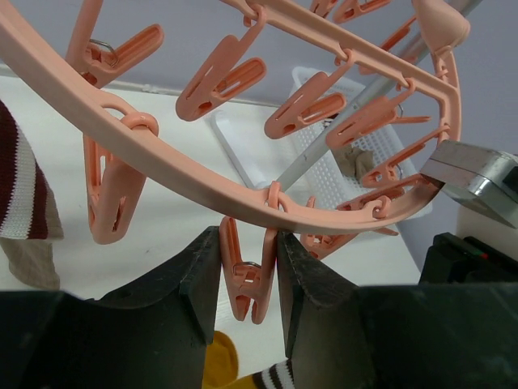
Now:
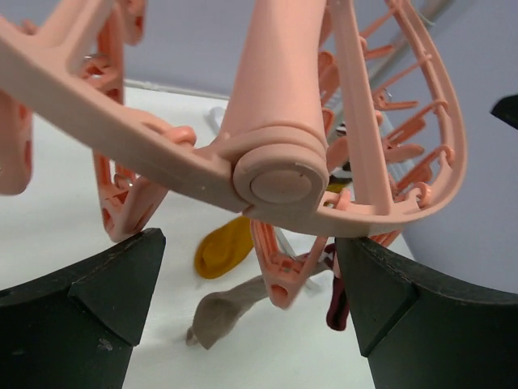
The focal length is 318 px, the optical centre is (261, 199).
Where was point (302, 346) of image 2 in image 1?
hidden
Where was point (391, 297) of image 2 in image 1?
on the gripper
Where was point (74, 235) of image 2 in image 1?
[77, 246]
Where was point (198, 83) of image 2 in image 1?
hidden
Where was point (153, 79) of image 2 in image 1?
[152, 82]
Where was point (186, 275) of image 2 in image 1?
hidden
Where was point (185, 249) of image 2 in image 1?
hidden
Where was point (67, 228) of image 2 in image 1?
[71, 238]
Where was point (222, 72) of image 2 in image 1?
hidden
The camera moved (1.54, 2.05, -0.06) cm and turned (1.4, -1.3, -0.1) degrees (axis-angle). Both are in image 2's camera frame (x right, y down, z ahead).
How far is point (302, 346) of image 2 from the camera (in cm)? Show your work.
Same point in image 1: hidden, so can't triangulate
Estimated depth ~ 45.6 cm
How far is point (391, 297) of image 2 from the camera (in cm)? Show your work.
Same point in image 1: it moves with the camera, so can't triangulate
Estimated depth ~ 8.9 cm
